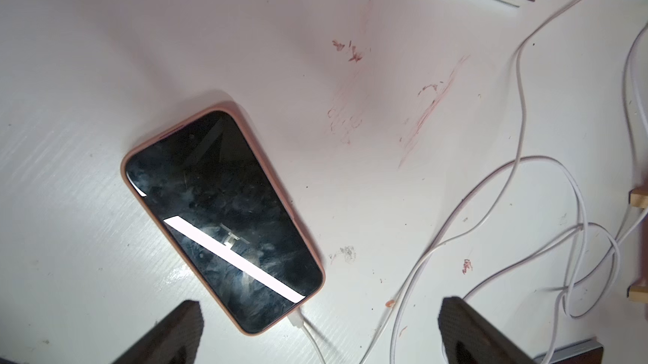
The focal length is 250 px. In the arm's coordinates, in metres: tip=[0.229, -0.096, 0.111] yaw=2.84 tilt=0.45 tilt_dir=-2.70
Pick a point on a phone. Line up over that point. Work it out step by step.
Phone: pixel (200, 179)
Spot straight below the gripper: (278, 219)
Error right in the image ≈ -0.048 m
Error up in the image ≈ 0.031 m
Image right, in the arm's axes = (cos(yaw), sin(yaw)) = (cos(2.84), sin(2.84)) = (-0.955, 0.297)
Image up, in the arm's axes = (-sin(yaw), cos(yaw)) = (-0.297, -0.955)
Move = error right × image right + error up × image up = -0.048 × (-0.955, 0.297) + 0.031 × (-0.297, -0.955) = (0.037, -0.044) m
Target = tip + move = (0.229, -0.096) + (0.037, -0.044) = (0.266, -0.140) m
Length of the move = √(0.037² + (-0.044)²) = 0.057 m
Lined up already (within 0.02 m)? 0.057 ≥ 0.02, so no
